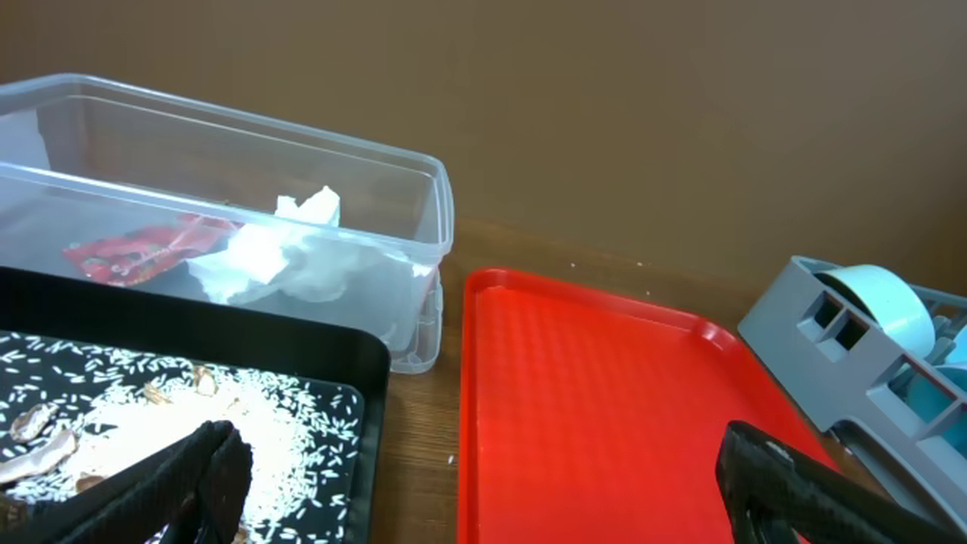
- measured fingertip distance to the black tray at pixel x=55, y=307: 0.319m
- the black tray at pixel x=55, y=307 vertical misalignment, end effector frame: 0.073m down
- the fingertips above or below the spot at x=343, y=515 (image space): above
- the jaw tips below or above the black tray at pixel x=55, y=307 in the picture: below
